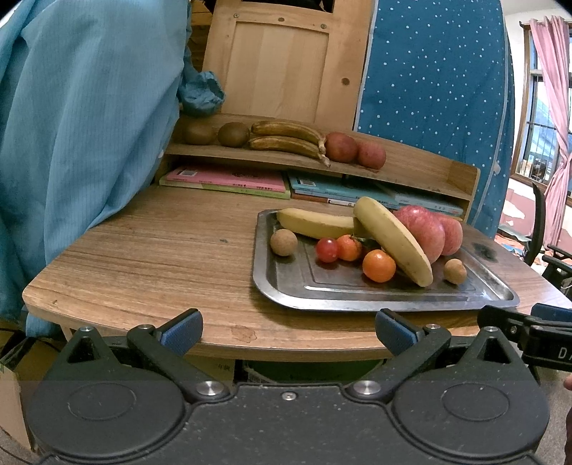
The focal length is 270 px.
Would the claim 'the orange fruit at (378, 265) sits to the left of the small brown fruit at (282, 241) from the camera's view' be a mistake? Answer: yes
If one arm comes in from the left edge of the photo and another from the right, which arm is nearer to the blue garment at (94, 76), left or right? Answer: left
